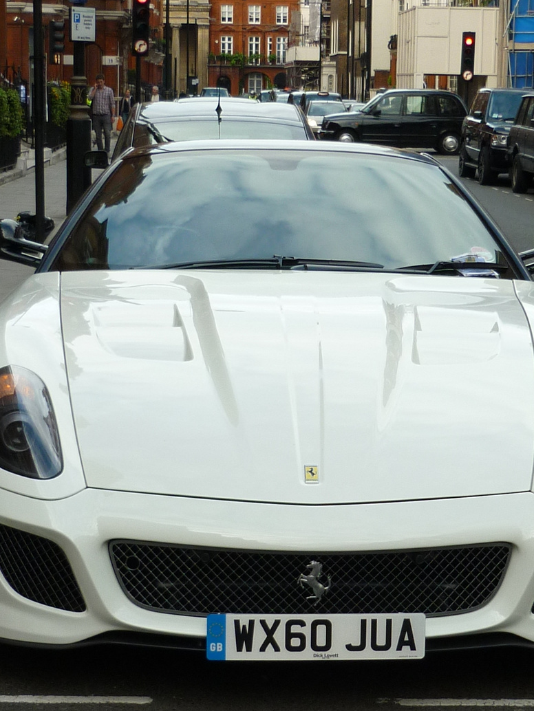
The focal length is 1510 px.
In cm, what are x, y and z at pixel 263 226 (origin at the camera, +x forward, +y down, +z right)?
(524, -45, -1)

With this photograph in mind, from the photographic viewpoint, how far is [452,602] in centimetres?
367

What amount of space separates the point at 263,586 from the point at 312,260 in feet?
5.76

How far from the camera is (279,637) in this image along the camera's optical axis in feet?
11.7

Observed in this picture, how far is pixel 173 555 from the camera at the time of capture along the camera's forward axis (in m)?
3.63

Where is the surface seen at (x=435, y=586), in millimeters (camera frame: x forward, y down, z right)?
(3648, 562, 409)

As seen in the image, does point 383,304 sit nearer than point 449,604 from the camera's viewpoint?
No

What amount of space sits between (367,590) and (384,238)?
189 cm

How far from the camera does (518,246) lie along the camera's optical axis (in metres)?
16.2

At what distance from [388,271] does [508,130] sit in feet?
76.1

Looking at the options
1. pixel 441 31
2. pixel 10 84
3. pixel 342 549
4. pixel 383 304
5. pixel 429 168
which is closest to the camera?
pixel 342 549

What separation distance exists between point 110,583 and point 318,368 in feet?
2.75

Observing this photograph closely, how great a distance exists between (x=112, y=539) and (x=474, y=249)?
6.98 feet

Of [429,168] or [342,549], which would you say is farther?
[429,168]

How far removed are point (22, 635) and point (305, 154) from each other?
2.60m

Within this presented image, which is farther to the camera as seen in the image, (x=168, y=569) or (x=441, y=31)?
(x=441, y=31)

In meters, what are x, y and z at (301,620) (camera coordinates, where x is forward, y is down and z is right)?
(3.56, 0.63, 0.08)

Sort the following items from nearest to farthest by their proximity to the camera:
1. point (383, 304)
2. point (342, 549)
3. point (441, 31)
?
point (342, 549) < point (383, 304) < point (441, 31)

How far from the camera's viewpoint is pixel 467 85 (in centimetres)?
6213

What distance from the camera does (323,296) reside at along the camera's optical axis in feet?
15.3

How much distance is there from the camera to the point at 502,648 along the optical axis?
4.02 m

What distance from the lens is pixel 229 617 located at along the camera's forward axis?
141 inches

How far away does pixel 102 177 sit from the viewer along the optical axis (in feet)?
18.9
